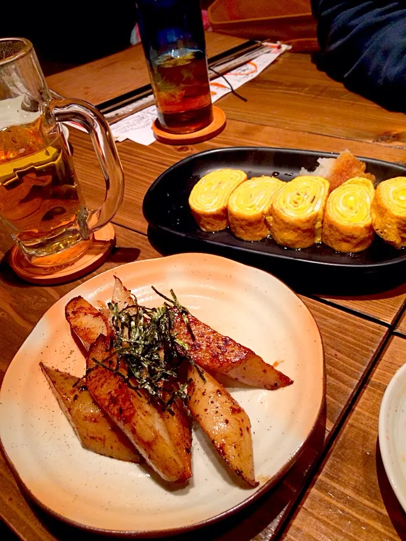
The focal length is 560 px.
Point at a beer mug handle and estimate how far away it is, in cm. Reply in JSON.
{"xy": [102, 153], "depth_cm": 45.7}
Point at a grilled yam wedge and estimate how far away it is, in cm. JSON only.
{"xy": [135, 414], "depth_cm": 31.7}
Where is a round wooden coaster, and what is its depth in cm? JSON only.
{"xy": [66, 270], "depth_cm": 48.3}
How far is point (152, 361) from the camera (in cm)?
35.2
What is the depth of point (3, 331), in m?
0.445
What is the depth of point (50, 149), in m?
0.455
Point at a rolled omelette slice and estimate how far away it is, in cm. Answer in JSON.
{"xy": [349, 216], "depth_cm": 44.8}
